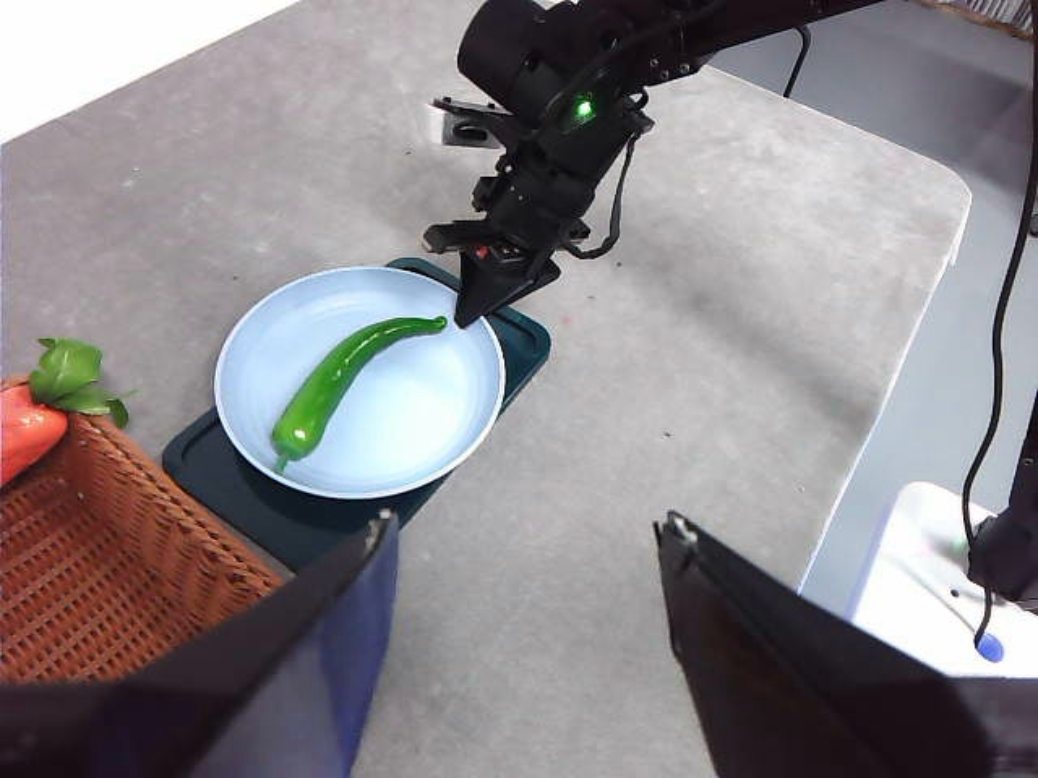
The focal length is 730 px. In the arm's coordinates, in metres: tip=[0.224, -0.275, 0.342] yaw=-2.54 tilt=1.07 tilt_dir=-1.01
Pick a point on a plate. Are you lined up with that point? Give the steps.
Plate: pixel (407, 440)
Where the gripper would land if it went straight down: below the picture
Offset right in the picture ≈ -0.067 m
Offset up in the picture ≈ 0.249 m
Picture right, in the arm's axes = (cos(yaw), sin(yaw)) = (cos(-2.54), sin(-2.54)) = (-0.824, -0.566)
Picture up, in the arm's axes = (-sin(yaw), cos(yaw)) = (0.566, -0.824)
Move = offset right × picture right + offset up × picture up = -0.067 × (-0.824, -0.566) + 0.249 × (0.566, -0.824) = (0.196, -0.167) m
New position = tip + move = (0.224, -0.275) + (0.196, -0.167) = (0.420, -0.442) m
Distance to move = √(0.196² + (-0.167)²) = 0.257 m
Lined up (within 0.02 m)? 0.257 ≥ 0.02, so no
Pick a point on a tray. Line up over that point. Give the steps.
Tray: pixel (219, 462)
Where the gripper would land if it went straight down: below the picture
Offset right in the picture ≈ -0.189 m
Offset up in the picture ≈ 0.222 m
Picture right, in the arm's axes = (cos(yaw), sin(yaw)) = (cos(-2.54), sin(-2.54)) = (-0.824, -0.566)
Picture up, in the arm's axes = (-sin(yaw), cos(yaw)) = (0.566, -0.824)
Move = offset right × picture right + offset up × picture up = -0.189 × (-0.824, -0.566) + 0.222 × (0.566, -0.824) = (0.281, -0.076) m
New position = tip + move = (0.224, -0.275) + (0.281, -0.076) = (0.505, -0.351) m
Distance to move = √(0.281² + (-0.076)²) = 0.291 m
Lined up already (within 0.02 m)? 0.291 ≥ 0.02, so no
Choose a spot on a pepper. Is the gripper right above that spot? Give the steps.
Pepper: pixel (343, 381)
Where the gripper would land if it went straight down: below the picture
Offset right in the picture ≈ -0.116 m
Offset up in the picture ≈ 0.286 m
Picture right, in the arm's axes = (cos(yaw), sin(yaw)) = (cos(-2.54), sin(-2.54)) = (-0.824, -0.566)
Picture up, in the arm's axes = (-sin(yaw), cos(yaw)) = (0.566, -0.824)
Move = offset right × picture right + offset up × picture up = -0.116 × (-0.824, -0.566) + 0.286 × (0.566, -0.824) = (0.257, -0.170) m
New position = tip + move = (0.224, -0.275) + (0.257, -0.170) = (0.481, -0.445) m
Distance to move = √(0.257² + (-0.170)²) = 0.308 m
Lined up (within 0.02 m)? 0.308 ≥ 0.02, so no
